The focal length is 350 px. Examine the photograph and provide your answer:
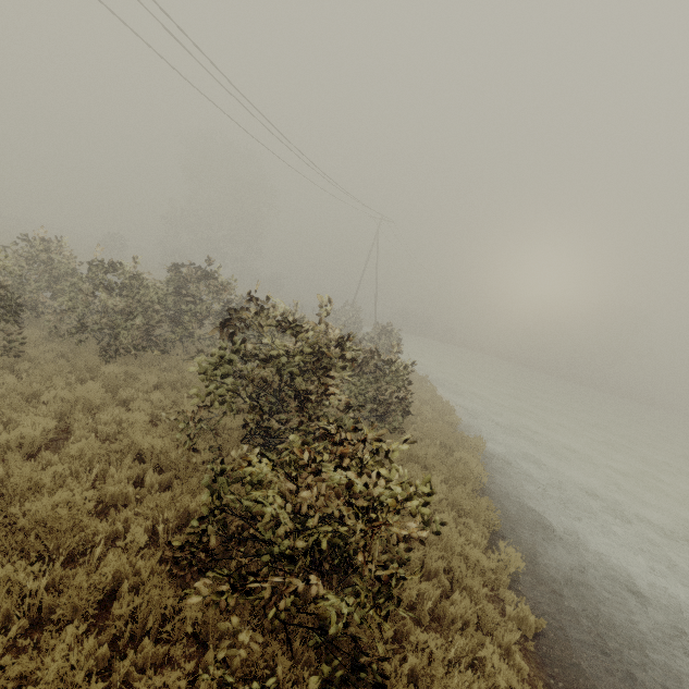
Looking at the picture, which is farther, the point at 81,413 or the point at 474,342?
the point at 474,342

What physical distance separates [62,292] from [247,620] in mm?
12185

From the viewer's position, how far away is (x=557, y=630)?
5.62 m

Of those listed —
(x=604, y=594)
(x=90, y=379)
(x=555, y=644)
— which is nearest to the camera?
(x=555, y=644)

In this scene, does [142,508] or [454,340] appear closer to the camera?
[142,508]

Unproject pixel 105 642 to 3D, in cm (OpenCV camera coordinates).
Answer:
(-247, 308, 359)

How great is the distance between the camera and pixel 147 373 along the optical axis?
371 inches

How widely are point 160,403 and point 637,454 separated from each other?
83.0 feet

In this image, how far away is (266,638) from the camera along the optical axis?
3.89 m

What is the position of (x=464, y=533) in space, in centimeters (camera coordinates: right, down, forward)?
(234, 370, 682)

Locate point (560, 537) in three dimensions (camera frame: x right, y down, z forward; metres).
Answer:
(5.23, 4.67, 8.49)

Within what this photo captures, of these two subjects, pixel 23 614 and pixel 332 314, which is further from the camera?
pixel 332 314

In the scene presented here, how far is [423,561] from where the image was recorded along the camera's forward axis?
20.1 ft

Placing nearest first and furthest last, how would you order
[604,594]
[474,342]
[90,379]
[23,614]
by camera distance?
1. [23,614]
2. [604,594]
3. [90,379]
4. [474,342]

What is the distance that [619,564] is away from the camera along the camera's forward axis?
26.6 feet

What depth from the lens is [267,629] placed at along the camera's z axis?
4095 millimetres

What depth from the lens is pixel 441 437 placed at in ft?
37.6

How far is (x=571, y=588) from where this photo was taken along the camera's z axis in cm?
676

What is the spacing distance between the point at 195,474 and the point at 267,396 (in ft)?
6.14

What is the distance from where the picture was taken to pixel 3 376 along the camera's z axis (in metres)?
7.90
